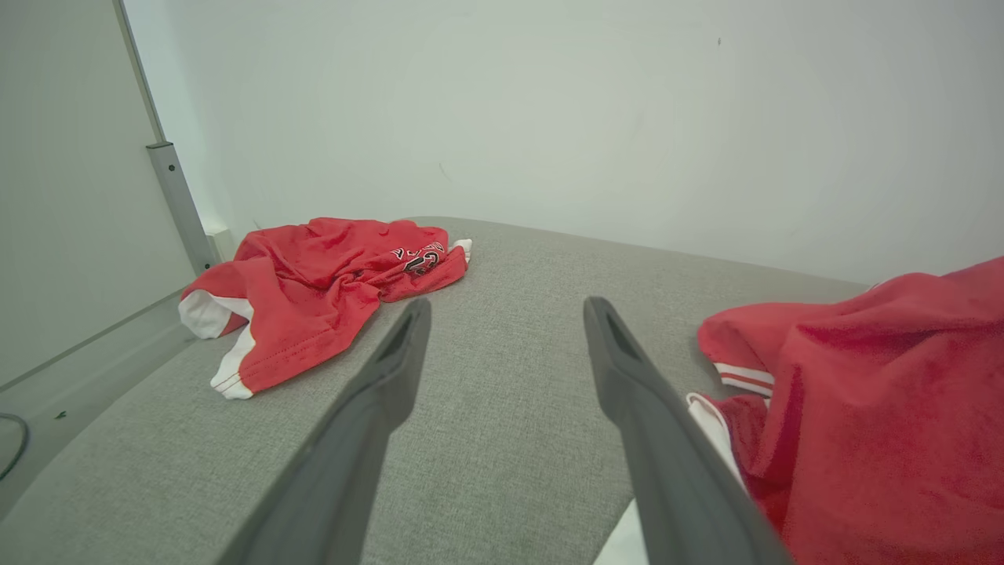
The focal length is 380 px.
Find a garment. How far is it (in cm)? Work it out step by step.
Location: (301, 287)
Opposite edges: (205, 338), (425, 226)
Apparent span = sqrt((425 - 205)**2 + (338 - 226)**2) = 247 px
Physical span ~ 22.6 cm
Depth = focal length * physical span / apparent span = 380 * 22.6 / 247 = 34.8 cm
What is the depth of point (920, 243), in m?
0.53
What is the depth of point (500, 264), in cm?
39.7
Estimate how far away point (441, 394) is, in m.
0.25
